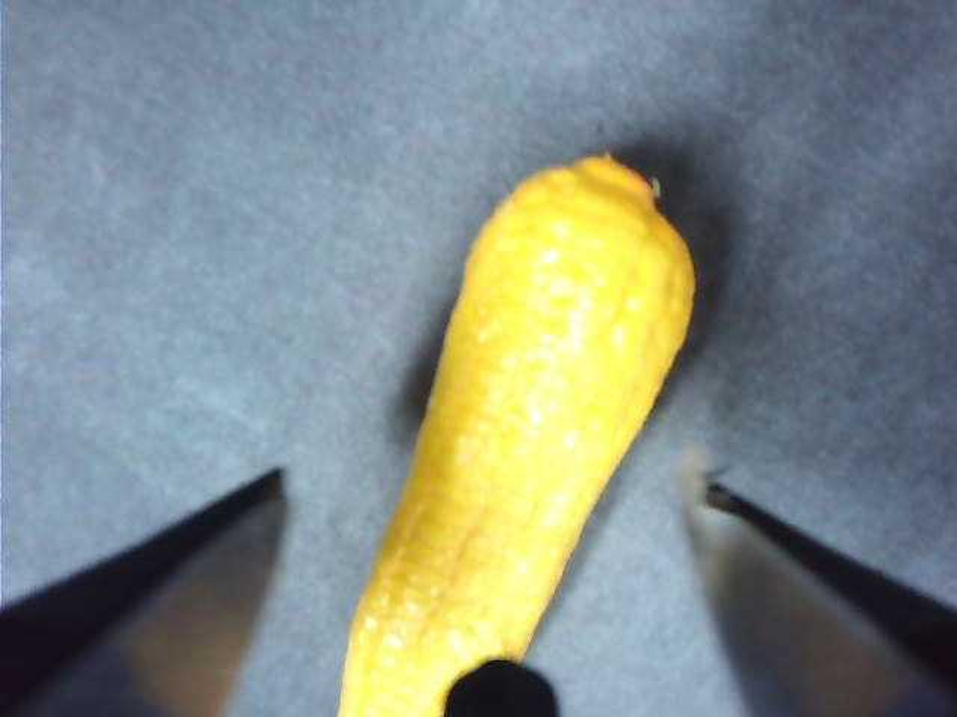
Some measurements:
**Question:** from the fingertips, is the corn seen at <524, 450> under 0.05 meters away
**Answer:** Yes.

